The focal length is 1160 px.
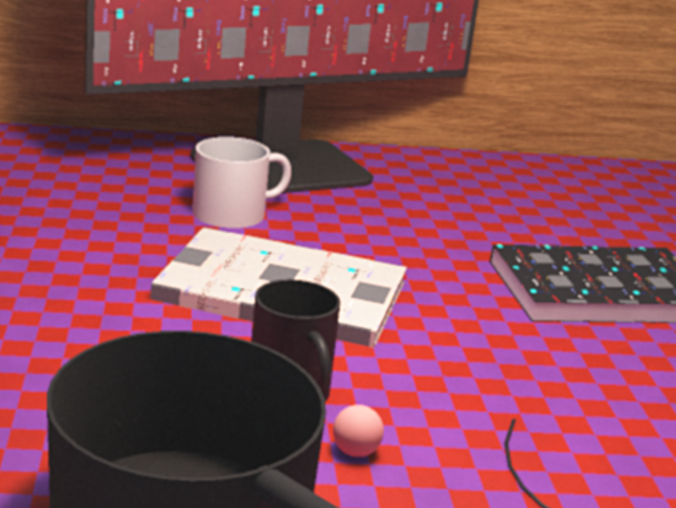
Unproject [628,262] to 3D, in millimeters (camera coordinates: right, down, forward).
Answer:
(334, 10, 1367)

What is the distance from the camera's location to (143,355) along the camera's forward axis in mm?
908

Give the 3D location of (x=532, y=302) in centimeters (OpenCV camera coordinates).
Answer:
(20.7, 5.1, 125.6)

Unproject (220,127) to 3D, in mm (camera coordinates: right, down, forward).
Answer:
(-174, -187, 1702)

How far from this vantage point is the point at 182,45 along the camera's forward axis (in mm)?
1453

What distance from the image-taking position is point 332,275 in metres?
1.26

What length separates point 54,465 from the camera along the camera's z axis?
31.02 inches

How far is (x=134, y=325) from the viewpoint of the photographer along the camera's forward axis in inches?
45.26

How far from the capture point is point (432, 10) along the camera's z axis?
1.60 metres

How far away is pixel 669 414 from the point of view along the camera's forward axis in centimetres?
111.0

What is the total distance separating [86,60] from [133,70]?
6.2 centimetres

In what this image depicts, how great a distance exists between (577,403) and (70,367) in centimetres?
49.8

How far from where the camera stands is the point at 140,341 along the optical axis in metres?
0.90

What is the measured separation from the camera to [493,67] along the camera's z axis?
170.9 centimetres
